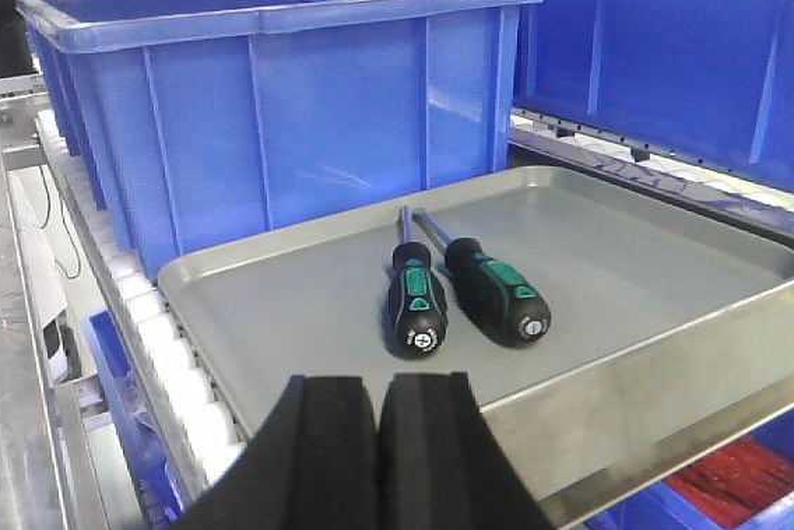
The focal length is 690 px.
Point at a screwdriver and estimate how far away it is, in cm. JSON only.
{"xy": [496, 298], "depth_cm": 35.8}
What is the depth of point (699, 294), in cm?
39.8
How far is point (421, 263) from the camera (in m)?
0.406
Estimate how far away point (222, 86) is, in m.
0.444
